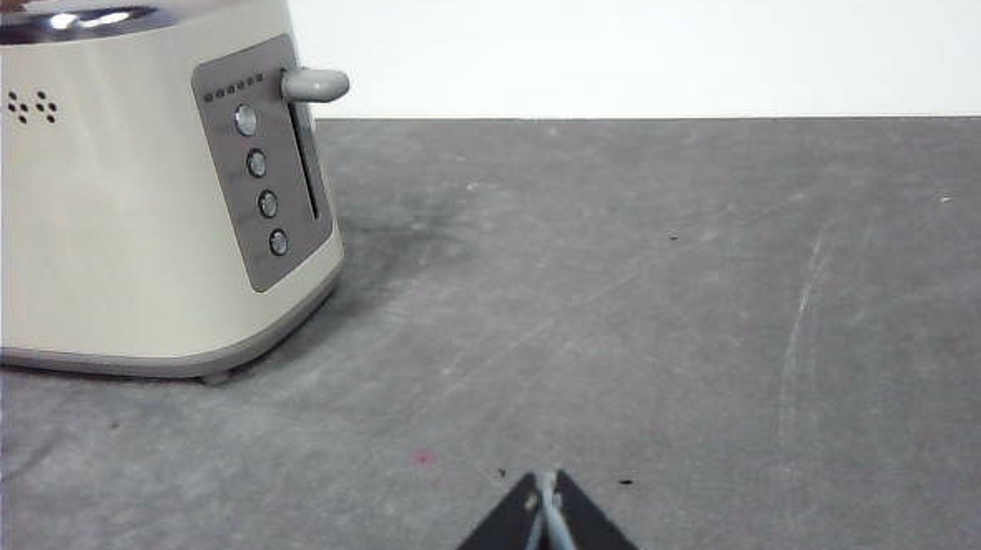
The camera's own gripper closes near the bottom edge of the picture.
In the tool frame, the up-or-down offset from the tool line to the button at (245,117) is 4.5 centimeters up.
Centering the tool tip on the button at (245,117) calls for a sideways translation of 14.1 centimeters to the left.
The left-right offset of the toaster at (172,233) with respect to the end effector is 16.7 centimeters to the left.
